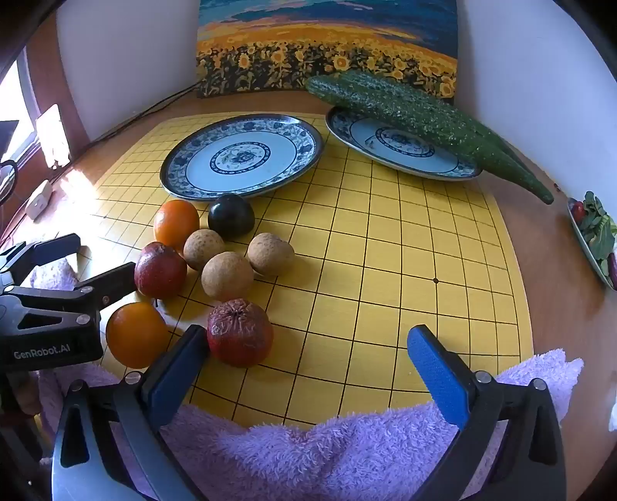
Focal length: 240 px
how far away is point (391, 246) from the camera in this shot
Answer: 5.7 in
how far away is point (413, 359) from the camera in this shot
Answer: 3.9 in
Is it point (423, 443) or point (253, 60) that's farther from the camera?
Answer: Point (253, 60)
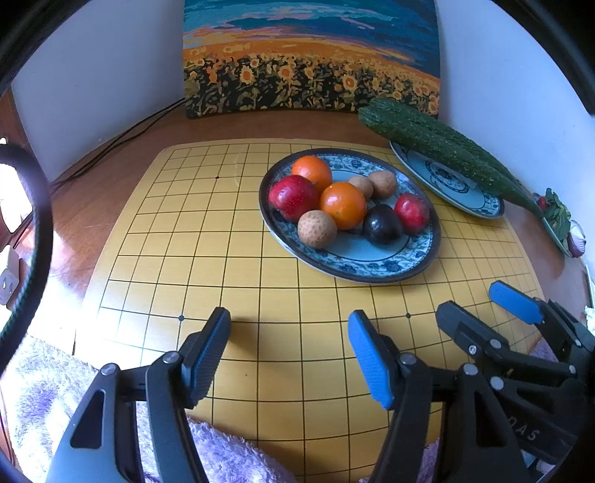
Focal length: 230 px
how far away is point (361, 166) from the camera in this shot
Answer: 8.1 in
how far away is point (216, 174) from the camera in this shot
Answer: 7.9 in
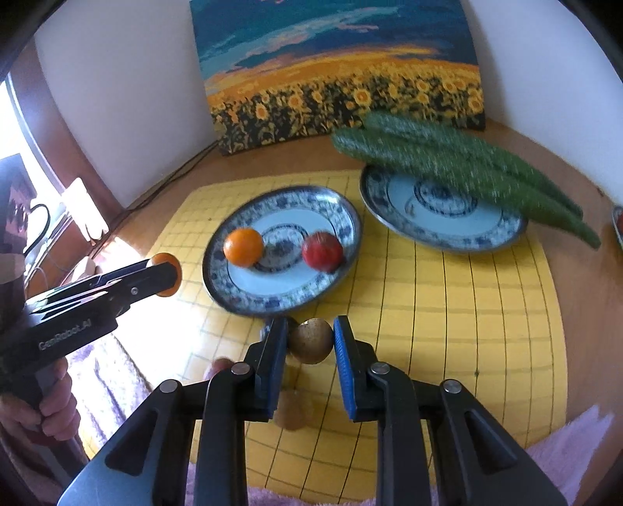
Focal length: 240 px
how far away is point (348, 152) from the camera in this shot
Answer: 8.9 in
how far away is point (212, 100) from the camera in this shot
Answer: 13.5 in
